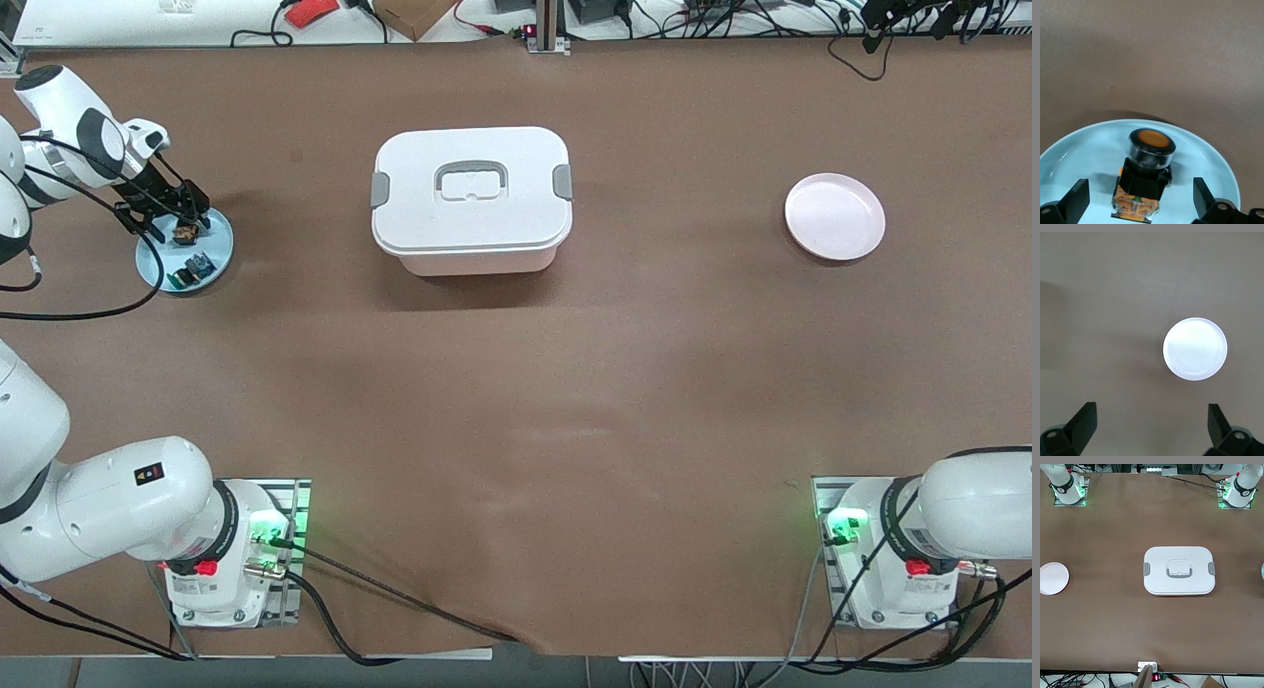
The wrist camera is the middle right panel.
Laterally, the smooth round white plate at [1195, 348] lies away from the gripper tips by 9.8 cm right.
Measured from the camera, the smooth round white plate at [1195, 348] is 55.9 cm away.
